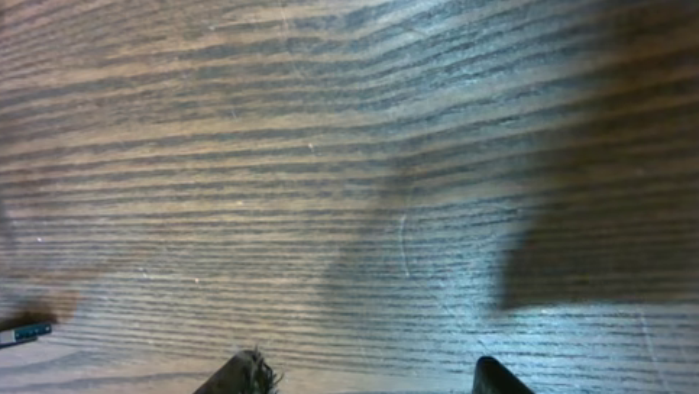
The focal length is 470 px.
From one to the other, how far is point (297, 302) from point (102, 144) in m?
0.069

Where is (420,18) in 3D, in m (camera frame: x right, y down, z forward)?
(0.013, -0.034, 0.088)

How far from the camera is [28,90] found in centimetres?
13.6

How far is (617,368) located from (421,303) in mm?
46

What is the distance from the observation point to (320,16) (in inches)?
3.77

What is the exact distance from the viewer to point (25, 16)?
0.411ft

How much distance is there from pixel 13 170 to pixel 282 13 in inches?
4.32

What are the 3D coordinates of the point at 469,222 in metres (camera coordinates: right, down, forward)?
(0.026, 0.005, 0.100)

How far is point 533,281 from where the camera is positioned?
100 millimetres

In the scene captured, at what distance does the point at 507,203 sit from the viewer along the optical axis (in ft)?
0.313

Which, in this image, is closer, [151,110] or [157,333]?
[151,110]

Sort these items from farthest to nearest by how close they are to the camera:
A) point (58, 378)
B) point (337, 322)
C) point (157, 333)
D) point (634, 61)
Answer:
1. point (58, 378)
2. point (157, 333)
3. point (337, 322)
4. point (634, 61)

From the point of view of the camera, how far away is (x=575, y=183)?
89mm

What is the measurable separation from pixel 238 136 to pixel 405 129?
4.2cm

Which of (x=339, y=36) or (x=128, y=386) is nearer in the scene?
(x=339, y=36)

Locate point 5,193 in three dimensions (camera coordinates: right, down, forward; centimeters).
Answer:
(-11.2, -0.1, 15.8)

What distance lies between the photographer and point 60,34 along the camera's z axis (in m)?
0.123

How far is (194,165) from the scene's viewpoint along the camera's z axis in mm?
123

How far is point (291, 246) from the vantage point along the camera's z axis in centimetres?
12.1

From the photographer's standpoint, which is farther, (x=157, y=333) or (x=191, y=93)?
(x=157, y=333)

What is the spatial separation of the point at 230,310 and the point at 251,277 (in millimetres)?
16

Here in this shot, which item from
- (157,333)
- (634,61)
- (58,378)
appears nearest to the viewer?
(634,61)
